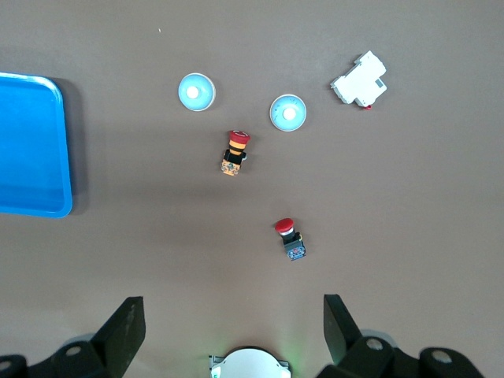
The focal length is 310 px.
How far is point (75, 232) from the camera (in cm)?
63.3
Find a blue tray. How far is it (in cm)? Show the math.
Pixel: (34, 155)
Opposite edges: (36, 76), (36, 215)
Size in pixels = 215 - 76 = 139 px
Real size ~ 26.1 cm
Depth = focal length * real size / size in pixels = 310 * 26.1 / 139 = 58.2 cm
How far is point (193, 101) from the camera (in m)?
0.505
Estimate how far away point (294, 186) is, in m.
0.582
